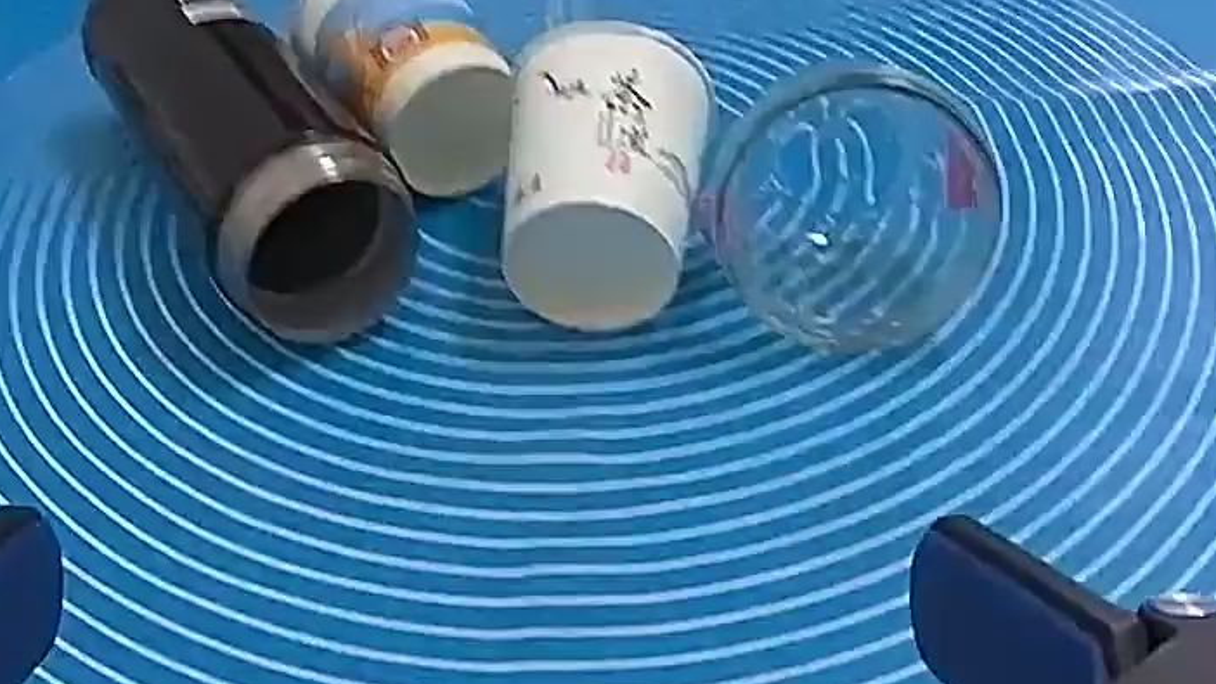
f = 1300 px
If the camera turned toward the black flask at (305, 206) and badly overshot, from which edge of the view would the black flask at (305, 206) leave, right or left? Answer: Right.
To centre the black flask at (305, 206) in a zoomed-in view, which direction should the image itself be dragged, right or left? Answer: Right.
